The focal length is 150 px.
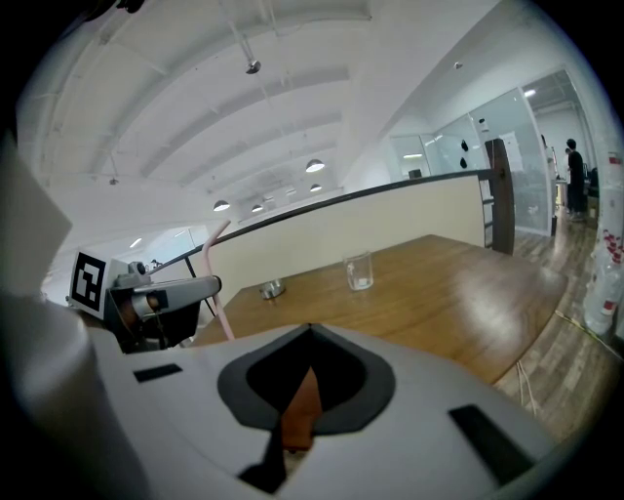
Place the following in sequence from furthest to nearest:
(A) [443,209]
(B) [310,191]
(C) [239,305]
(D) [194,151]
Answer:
(B) [310,191]
(D) [194,151]
(A) [443,209]
(C) [239,305]

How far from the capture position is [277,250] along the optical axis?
67.1 centimetres

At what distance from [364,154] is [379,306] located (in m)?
4.366

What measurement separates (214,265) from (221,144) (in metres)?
3.936

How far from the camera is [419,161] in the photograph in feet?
9.581

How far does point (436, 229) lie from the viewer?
0.620 meters

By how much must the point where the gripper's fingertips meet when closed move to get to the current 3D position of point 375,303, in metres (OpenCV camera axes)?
(0.155, 0.073, 0.215)

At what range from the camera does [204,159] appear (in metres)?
3.103

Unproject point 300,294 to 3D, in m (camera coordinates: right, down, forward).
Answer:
(-0.042, 0.151, 0.485)

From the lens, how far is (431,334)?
18.6 centimetres

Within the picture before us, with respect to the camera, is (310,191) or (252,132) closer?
(252,132)

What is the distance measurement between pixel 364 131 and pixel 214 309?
4038 millimetres

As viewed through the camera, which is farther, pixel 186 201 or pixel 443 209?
pixel 186 201

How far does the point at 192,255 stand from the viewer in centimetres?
68.4

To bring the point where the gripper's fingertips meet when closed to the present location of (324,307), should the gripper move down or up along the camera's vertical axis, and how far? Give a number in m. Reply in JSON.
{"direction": "down", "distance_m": 0.099}

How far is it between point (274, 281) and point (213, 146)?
4258mm

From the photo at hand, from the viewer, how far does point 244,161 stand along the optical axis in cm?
380.9

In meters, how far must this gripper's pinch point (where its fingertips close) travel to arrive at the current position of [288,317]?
0.303

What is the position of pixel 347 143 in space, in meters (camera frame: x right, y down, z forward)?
(1.020, -3.169, 3.760)

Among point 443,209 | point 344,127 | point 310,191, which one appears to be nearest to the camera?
point 443,209

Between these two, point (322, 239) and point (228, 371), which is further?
point (322, 239)

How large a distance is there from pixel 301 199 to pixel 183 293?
5791 millimetres

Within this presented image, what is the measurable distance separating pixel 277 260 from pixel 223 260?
29.2cm

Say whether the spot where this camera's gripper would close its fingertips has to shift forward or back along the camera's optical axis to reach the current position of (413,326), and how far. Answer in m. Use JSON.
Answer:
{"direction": "forward", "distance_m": 0.112}

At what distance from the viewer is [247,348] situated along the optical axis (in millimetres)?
65

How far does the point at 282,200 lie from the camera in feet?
18.217

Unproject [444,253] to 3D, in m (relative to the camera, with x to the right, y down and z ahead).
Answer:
(0.451, 0.013, 0.409)
